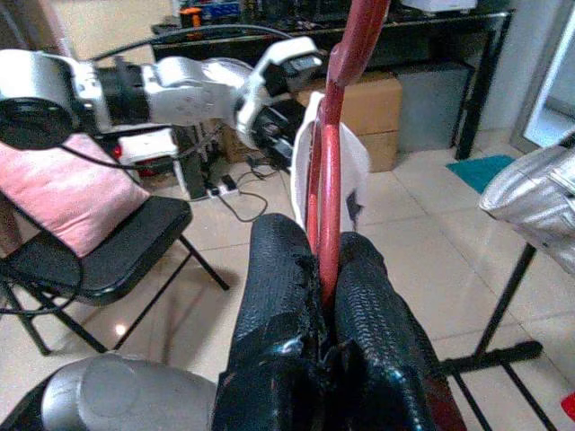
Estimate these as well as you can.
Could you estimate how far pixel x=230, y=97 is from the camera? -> 37.1 cm
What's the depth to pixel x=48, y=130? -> 32.0 cm
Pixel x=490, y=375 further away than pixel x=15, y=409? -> yes
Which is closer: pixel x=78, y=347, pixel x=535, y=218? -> pixel x=535, y=218
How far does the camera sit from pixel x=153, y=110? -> 35.2 cm
